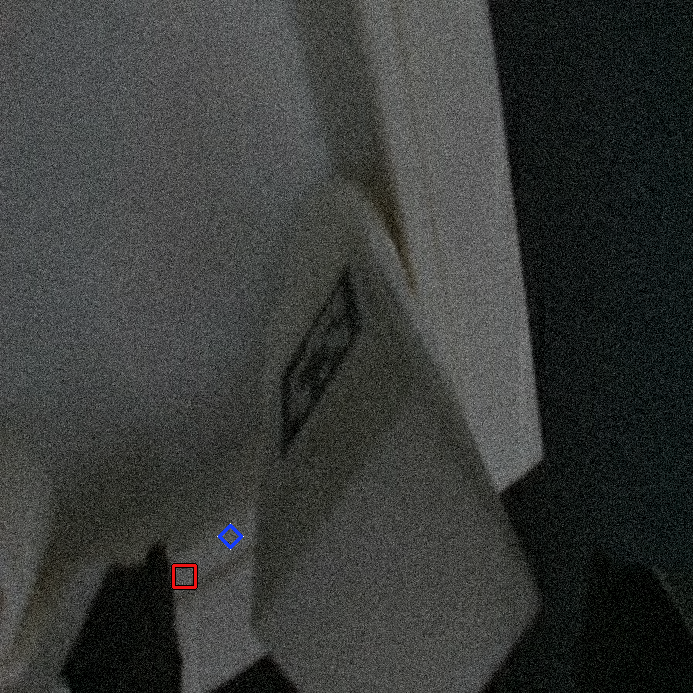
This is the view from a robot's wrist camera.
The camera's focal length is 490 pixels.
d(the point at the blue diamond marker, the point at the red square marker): 1.5 cm.
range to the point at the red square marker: 14.0 cm.
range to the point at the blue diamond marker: 13.9 cm.
